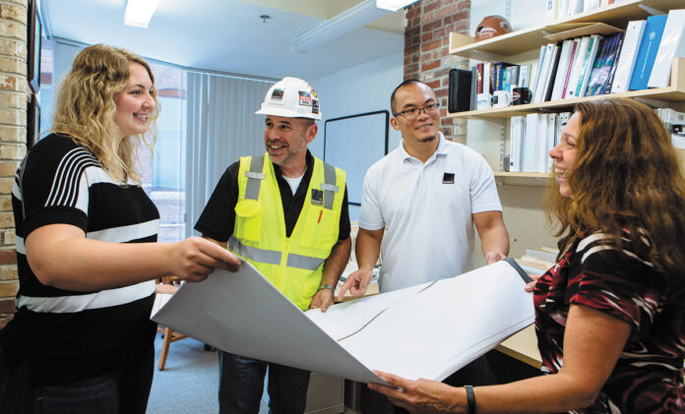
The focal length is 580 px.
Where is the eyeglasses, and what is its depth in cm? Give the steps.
Position in the image: (418, 110)
Edge pixels: (393, 115), (439, 107)
Apparent size = √((439 - 393)² + (115 - 107)²) = 47 px
Physical size ≈ 16.0 cm
Distance from the camera = focal length × physical size / apparent size = 580 × 16.0 / 47 = 197.4 cm
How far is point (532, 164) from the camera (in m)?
2.373
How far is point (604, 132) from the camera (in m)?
1.126
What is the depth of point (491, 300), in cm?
138.5
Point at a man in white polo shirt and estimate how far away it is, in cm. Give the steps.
Position in the image: (425, 204)
Edge pixels: (428, 88), (464, 378)
Apparent size = √((464 - 428)² + (378 - 88)²) = 292 px
Physical size ≈ 96.7 cm
Distance from the camera = focal length × physical size / apparent size = 580 × 96.7 / 292 = 192.1 cm
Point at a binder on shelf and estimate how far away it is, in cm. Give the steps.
Position in the image: (648, 52)
Edge pixels: (635, 89), (658, 16)
Apparent size = √((658 - 635)² + (89 - 16)²) = 77 px
Physical size ≈ 26.3 cm
Distance from the camera = focal length × physical size / apparent size = 580 × 26.3 / 77 = 198.1 cm
